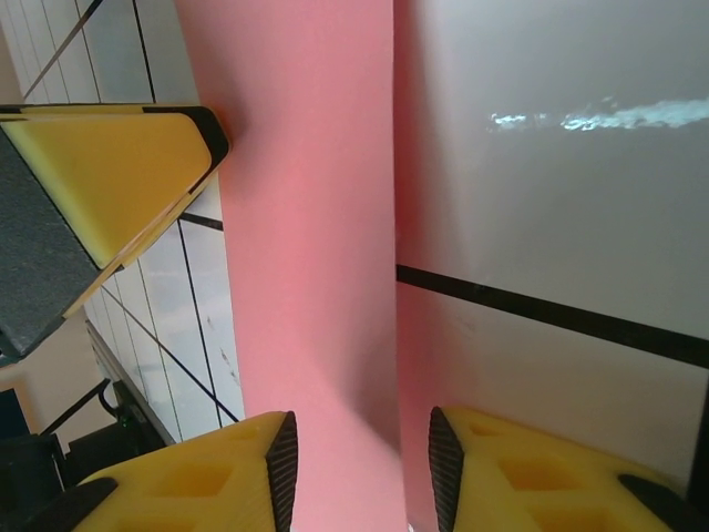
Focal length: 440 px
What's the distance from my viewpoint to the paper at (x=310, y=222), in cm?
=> 11.6 cm
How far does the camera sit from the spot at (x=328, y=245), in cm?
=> 11.3 cm
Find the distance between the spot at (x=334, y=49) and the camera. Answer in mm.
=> 92 mm
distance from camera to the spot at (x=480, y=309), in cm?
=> 8.2 cm
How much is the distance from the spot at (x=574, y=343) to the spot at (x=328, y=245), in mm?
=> 63 mm
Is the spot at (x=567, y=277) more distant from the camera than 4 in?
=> nope
